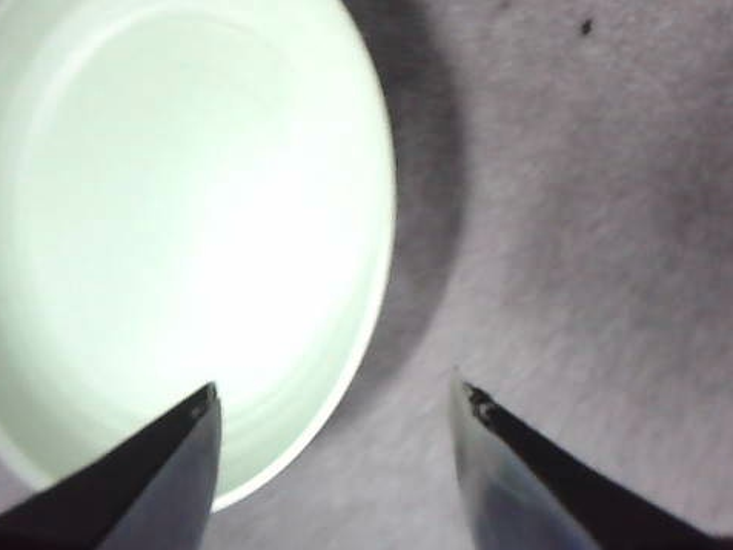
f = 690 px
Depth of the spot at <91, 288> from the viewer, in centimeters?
26.3 cm
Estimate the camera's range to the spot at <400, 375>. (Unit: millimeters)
217 mm
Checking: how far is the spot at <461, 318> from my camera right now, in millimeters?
207 mm
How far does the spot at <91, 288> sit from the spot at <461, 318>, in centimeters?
14.5 cm
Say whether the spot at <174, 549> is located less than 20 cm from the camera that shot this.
Yes
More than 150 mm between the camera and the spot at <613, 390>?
Yes
